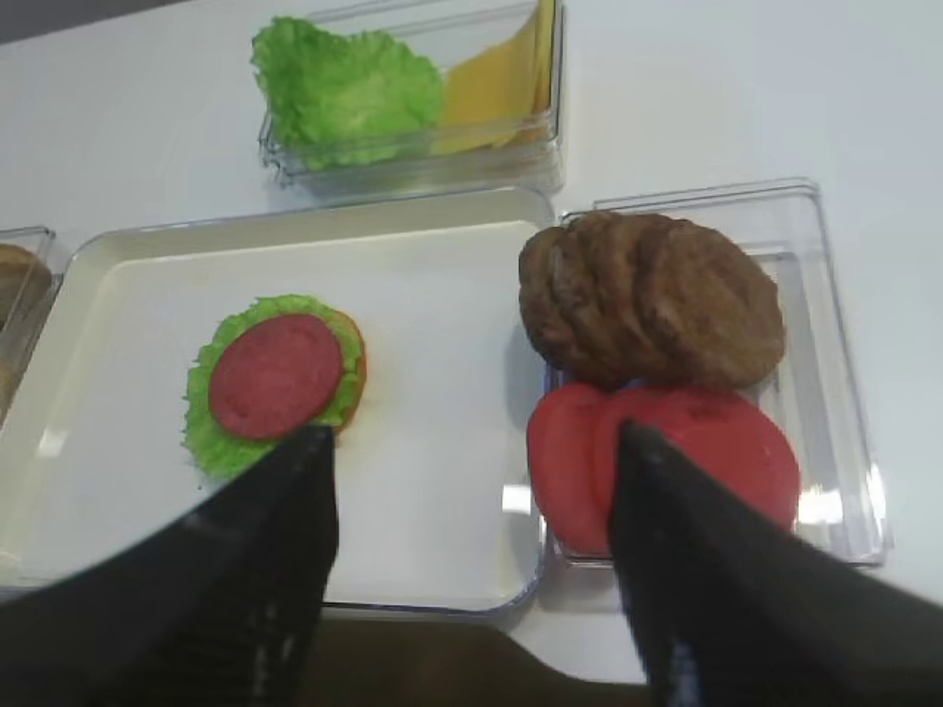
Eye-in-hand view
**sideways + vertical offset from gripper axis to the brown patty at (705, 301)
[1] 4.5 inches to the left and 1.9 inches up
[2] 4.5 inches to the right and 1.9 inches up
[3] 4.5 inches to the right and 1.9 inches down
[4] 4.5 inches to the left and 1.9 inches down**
[3]

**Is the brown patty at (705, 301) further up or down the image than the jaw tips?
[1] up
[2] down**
[1]

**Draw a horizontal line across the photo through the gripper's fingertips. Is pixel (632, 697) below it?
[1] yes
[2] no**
[1]

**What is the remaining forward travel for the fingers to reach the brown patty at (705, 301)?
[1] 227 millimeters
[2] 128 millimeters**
[1]

